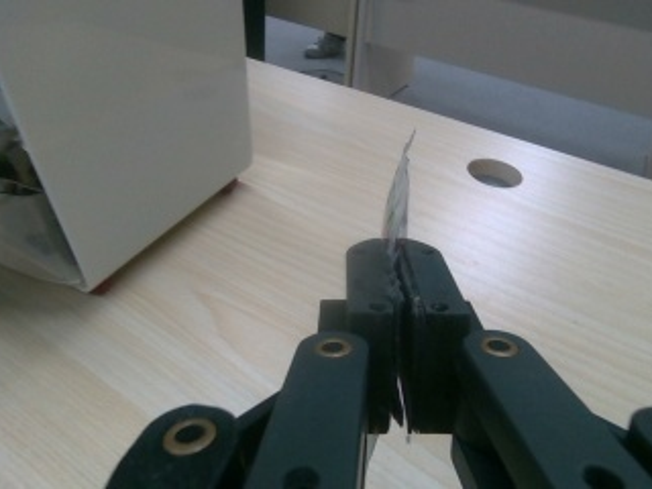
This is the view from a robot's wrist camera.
[INFO] the spot at x=624, y=131 / the spot at x=392, y=125 distance (centimeters): 197.6
[INFO] depth reading for the spot at x=648, y=58 (centimeters): 120.8
[INFO] distance from camera to the spot at x=524, y=394 (centimeters): 6.0
